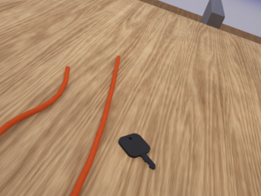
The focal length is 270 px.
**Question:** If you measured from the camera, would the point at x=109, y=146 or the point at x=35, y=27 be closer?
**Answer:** the point at x=109, y=146

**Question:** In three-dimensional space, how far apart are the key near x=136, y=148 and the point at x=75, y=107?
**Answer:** 8.3 cm

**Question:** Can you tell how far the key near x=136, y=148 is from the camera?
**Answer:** 27.4 cm

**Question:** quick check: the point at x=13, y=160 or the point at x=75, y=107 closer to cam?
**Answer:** the point at x=13, y=160

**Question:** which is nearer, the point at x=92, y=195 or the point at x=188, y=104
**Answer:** the point at x=92, y=195

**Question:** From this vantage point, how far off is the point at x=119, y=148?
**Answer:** 27.1 cm

